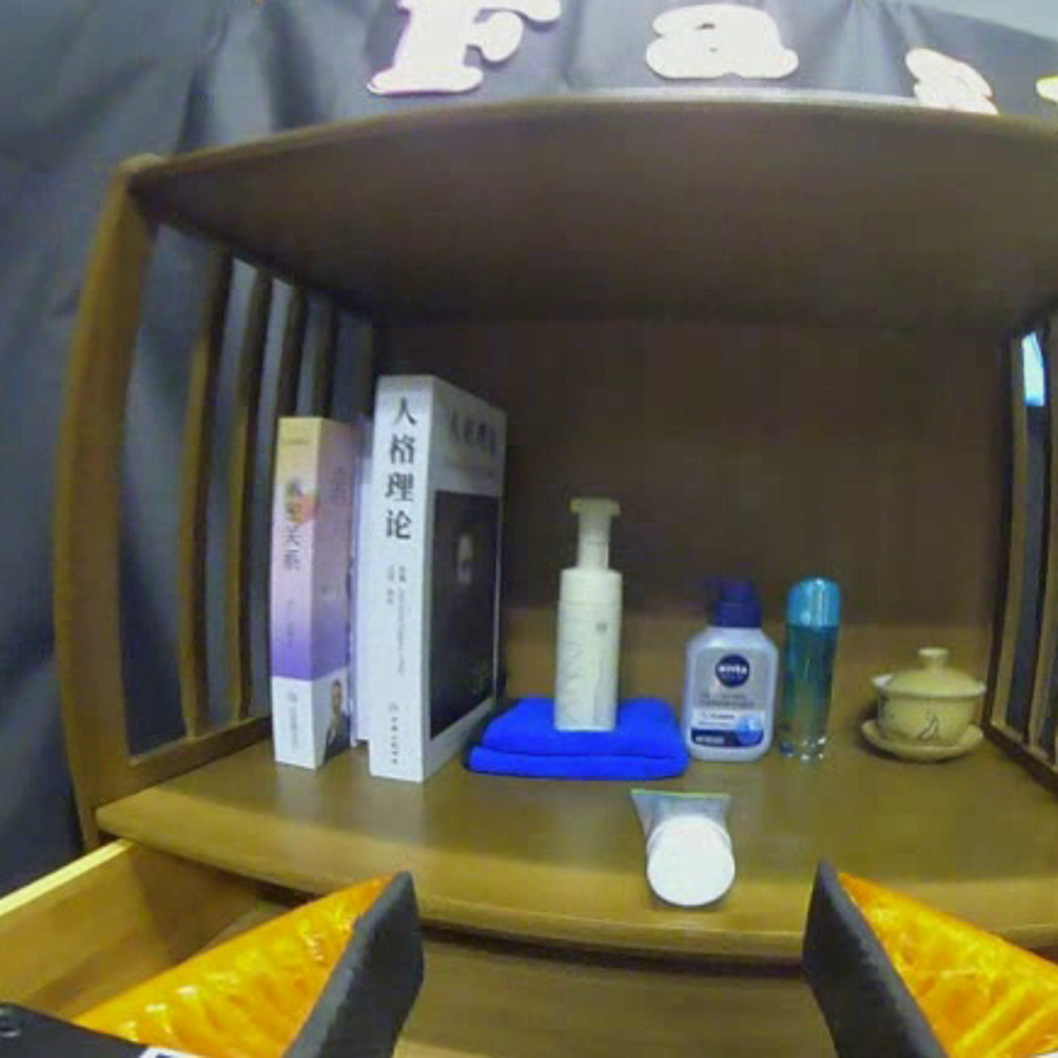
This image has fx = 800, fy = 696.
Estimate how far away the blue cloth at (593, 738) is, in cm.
49.4
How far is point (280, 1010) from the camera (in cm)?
9.0
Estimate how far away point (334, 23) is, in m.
1.005
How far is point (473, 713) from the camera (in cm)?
53.3
